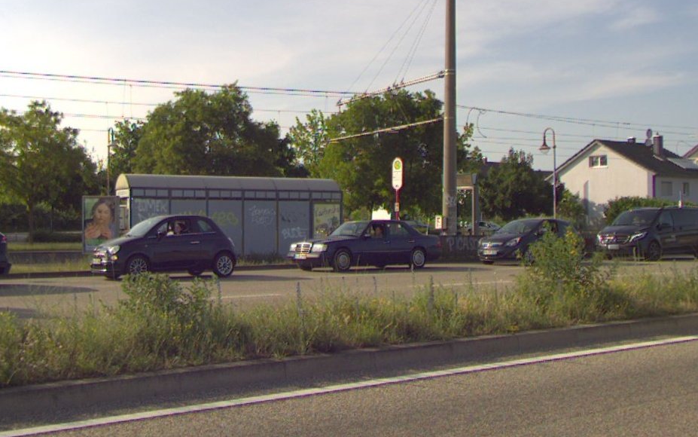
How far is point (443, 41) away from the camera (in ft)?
101

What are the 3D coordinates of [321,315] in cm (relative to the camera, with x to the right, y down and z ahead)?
(-29, 92, 748)

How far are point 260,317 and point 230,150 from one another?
31751 mm

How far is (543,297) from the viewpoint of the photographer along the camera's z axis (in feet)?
31.6

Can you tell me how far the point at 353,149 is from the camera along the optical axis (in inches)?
1738

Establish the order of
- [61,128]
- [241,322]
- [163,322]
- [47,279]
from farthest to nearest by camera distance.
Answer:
[61,128] → [47,279] → [241,322] → [163,322]

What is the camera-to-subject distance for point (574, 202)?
272 feet

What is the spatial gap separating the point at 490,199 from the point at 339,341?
187 feet

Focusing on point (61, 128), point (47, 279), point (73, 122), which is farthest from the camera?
point (73, 122)

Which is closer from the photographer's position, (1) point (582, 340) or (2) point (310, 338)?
(2) point (310, 338)

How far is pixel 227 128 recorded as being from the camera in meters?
39.8

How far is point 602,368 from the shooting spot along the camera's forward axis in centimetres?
723

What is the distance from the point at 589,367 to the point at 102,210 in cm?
1896

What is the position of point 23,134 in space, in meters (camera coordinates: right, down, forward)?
(-17.03, -4.23, 36.58)

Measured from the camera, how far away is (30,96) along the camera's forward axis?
39408 millimetres

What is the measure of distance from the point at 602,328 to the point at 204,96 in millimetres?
34274

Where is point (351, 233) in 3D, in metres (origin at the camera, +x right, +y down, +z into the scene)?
(0.00, 0.37, 20.62)

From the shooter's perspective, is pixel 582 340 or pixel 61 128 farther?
pixel 61 128

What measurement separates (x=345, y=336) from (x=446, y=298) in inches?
59.3

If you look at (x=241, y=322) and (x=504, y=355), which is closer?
(x=241, y=322)

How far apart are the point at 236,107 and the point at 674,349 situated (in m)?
34.9

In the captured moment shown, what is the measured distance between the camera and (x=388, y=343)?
7185 mm

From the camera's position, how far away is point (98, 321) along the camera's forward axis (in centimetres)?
561
